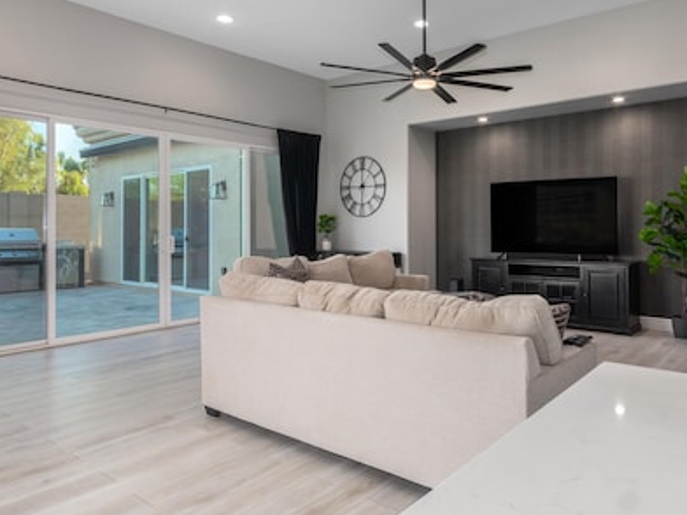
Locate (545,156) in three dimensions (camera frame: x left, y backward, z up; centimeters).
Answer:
(-248, -645, 123)

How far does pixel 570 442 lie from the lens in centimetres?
75

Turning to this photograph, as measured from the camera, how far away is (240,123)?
695 cm

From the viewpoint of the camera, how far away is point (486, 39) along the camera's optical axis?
6102 mm

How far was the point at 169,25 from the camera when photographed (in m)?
5.99

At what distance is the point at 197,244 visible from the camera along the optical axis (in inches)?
271

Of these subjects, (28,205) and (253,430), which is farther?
(28,205)

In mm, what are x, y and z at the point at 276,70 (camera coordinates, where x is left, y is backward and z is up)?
(874, -7313, 2486)

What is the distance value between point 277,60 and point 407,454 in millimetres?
5808

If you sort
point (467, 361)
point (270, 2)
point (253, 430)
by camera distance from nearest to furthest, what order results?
point (467, 361) < point (253, 430) < point (270, 2)

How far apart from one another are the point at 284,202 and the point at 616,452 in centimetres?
697

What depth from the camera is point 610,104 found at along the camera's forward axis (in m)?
5.68

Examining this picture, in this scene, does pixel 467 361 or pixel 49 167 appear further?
pixel 49 167

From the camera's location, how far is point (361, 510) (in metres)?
2.43

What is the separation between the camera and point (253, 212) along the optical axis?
733cm

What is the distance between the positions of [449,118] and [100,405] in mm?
4755

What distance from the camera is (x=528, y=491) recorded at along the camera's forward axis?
0.61 m

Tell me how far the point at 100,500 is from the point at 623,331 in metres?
4.87

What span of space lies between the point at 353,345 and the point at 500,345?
79 centimetres

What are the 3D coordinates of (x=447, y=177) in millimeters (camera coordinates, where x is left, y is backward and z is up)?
(-1455, -7453, 1106)

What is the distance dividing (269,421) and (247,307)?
25.3 inches

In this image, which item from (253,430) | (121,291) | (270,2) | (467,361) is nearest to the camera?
(467,361)

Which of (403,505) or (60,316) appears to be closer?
(403,505)
